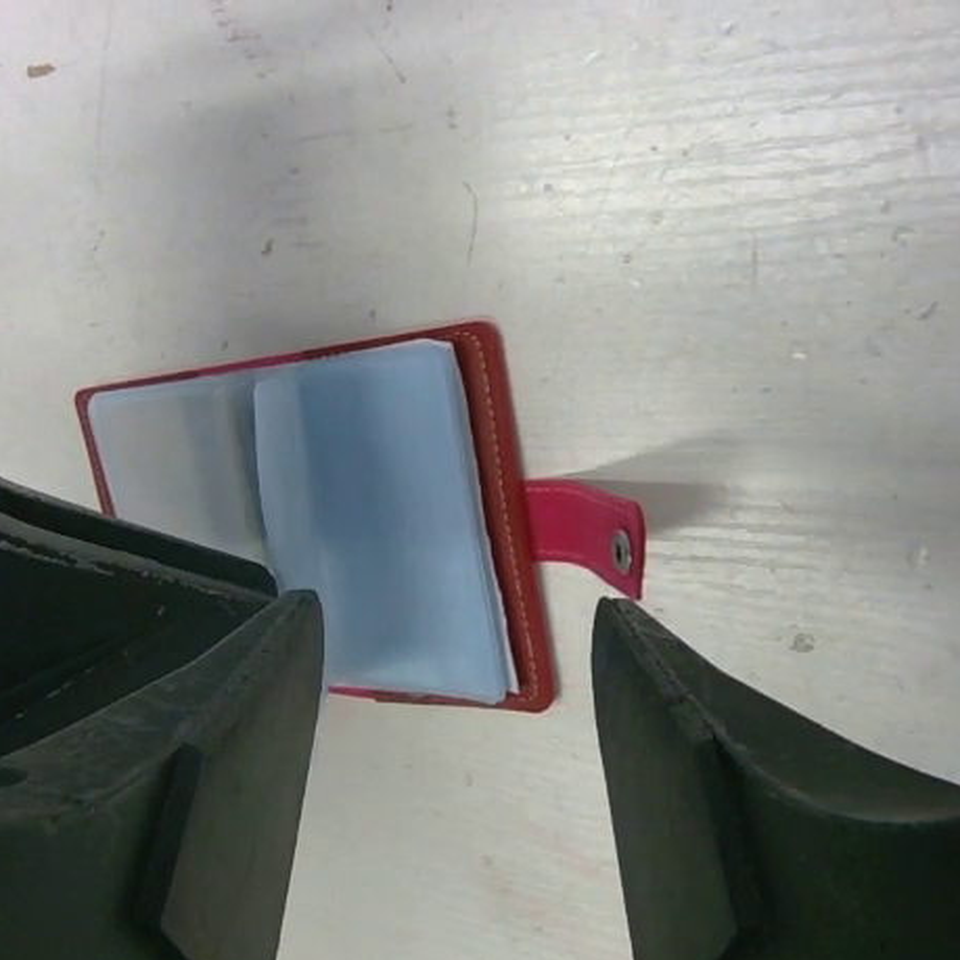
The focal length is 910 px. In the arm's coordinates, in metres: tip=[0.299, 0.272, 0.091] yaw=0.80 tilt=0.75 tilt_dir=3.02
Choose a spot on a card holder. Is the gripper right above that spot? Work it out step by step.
Card holder: pixel (321, 461)
Going straight down, the gripper lands at: (623, 490)
Error right in the image ≈ -0.087 m
Error up in the image ≈ -0.002 m
Image right, in the arm's axes = (cos(yaw), sin(yaw)) = (cos(0.80), sin(0.80)) = (0.697, 0.717)
Image up, in the arm's axes = (-sin(yaw), cos(yaw)) = (-0.717, 0.697)
Move = error right × image right + error up × image up = -0.087 × (0.697, 0.717) + (-0.002) × (-0.717, 0.697) = (-0.059, -0.064) m
New position = tip + move = (0.299, 0.272) + (-0.059, -0.064) = (0.240, 0.208) m
Length of the move = √((-0.059)² + (-0.064)²) = 0.087 m
Lined up (within 0.02 m)? 0.087 ≥ 0.02, so no
